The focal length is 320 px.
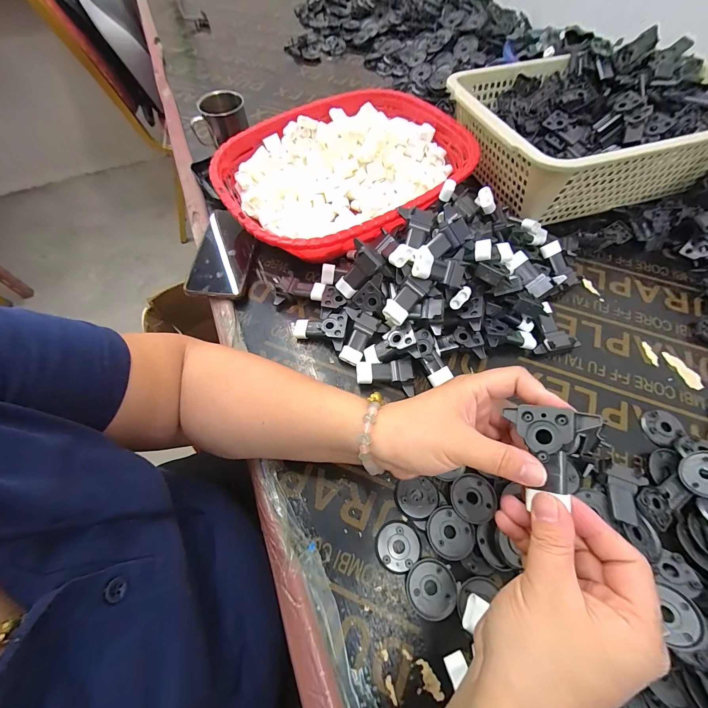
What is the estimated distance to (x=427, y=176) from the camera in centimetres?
49.4

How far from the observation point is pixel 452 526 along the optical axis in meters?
0.300

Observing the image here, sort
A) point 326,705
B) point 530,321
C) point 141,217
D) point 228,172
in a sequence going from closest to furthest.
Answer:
1. point 326,705
2. point 530,321
3. point 228,172
4. point 141,217

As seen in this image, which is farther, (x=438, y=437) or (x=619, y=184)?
(x=619, y=184)

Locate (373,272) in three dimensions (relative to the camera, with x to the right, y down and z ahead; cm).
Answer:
(2.3, -9.6, 37.1)

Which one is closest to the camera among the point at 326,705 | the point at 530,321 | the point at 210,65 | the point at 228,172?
the point at 326,705

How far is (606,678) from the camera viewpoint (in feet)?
0.520

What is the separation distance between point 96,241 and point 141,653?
1785 mm

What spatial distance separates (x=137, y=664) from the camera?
17.1 centimetres

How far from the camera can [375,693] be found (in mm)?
253

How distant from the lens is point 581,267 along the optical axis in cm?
45.1

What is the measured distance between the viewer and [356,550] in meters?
0.298

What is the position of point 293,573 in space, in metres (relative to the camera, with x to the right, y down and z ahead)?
(-0.054, 0.197, 0.285)

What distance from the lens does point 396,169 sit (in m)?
0.504

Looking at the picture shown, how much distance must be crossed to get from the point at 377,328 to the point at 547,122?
0.459 meters

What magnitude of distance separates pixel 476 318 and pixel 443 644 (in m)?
0.306

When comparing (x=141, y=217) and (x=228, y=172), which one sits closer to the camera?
(x=228, y=172)

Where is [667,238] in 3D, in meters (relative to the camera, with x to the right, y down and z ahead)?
(0.451, -0.166, 0.456)

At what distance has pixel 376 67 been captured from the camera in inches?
28.83

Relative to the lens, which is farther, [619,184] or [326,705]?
[619,184]

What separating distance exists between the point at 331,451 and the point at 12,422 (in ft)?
0.671

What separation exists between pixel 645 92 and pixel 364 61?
22.55 inches

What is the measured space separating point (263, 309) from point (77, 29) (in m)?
1.221
